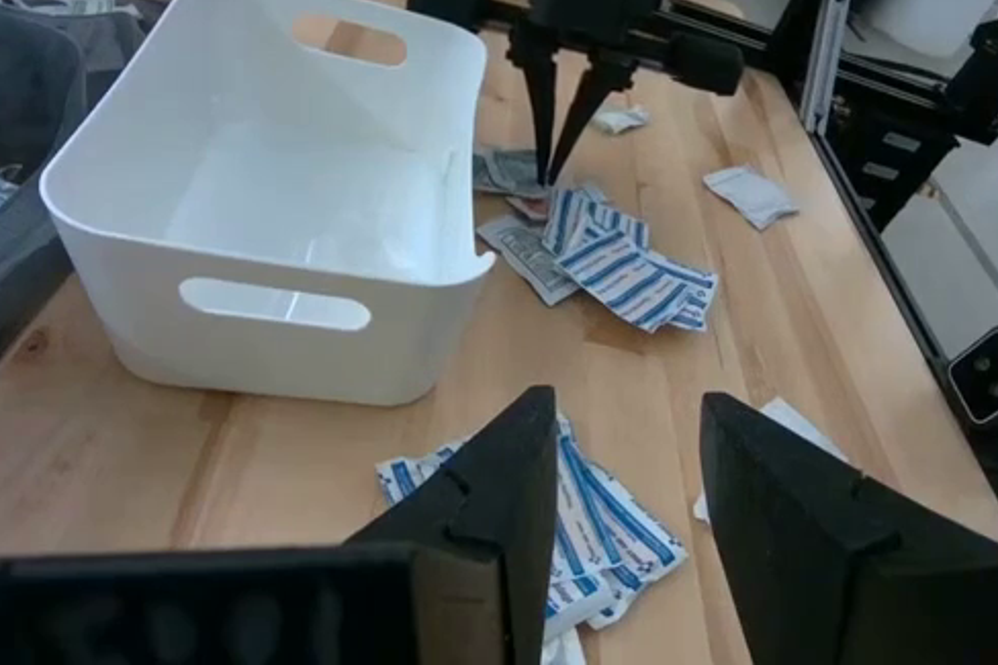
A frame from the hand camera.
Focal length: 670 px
The range from the camera to the dark plastic bin at pixel 1,109 is 25.9 cm.
For the arm to point straight at the dark plastic bin at pixel 1,109, its up/down shift in the gripper's own frame is 3.9 cm up.
In camera coordinates, the small white packet at pixel 759,197 has a depth of 48.7 cm.
The blue-striped packet at pixel 641,293 lies ahead of the gripper tips, along the gripper axis, by 24.0 cm.
To line up with the small white packet at pixel 759,197, the gripper must shift right.
